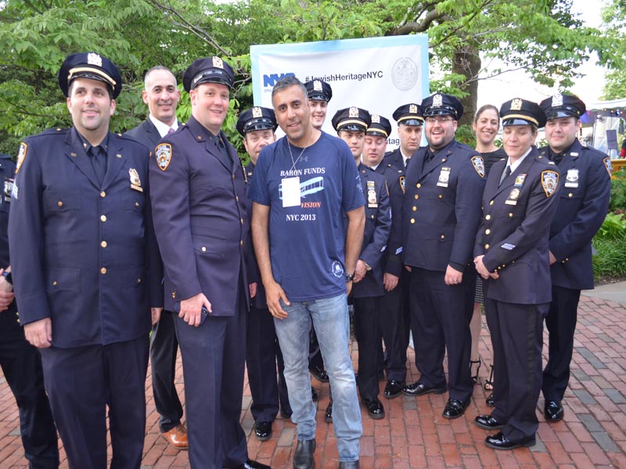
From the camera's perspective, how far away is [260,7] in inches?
283

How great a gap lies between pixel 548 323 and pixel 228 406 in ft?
7.88

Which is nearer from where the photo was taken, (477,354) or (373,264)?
(373,264)

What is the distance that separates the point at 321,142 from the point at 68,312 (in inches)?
64.2

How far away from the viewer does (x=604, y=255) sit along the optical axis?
759 cm

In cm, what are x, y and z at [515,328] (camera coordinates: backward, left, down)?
(-325, -132, 62)

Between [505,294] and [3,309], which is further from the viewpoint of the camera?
[505,294]

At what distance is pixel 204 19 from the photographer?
6992 millimetres

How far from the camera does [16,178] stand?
94.0 inches

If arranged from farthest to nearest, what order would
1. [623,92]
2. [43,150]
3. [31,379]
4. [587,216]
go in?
1. [623,92]
2. [587,216]
3. [31,379]
4. [43,150]

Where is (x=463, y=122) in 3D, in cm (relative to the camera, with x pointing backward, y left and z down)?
(-988, -299, -223)

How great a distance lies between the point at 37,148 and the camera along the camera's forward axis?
2.42 m

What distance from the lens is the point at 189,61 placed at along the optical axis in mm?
7266

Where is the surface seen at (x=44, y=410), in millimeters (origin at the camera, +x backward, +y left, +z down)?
(-2971, 1603, 1055)

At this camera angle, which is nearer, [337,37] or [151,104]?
[151,104]

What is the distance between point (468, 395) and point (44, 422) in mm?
2909

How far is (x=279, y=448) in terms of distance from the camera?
3.41m

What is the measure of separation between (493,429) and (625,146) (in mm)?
15031

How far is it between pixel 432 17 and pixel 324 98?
209 inches

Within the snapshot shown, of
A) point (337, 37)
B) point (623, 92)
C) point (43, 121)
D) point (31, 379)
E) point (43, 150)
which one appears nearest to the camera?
point (43, 150)

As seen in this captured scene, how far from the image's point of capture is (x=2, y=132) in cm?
1259

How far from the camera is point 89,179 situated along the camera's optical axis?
2461 millimetres

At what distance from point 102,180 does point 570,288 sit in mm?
3122
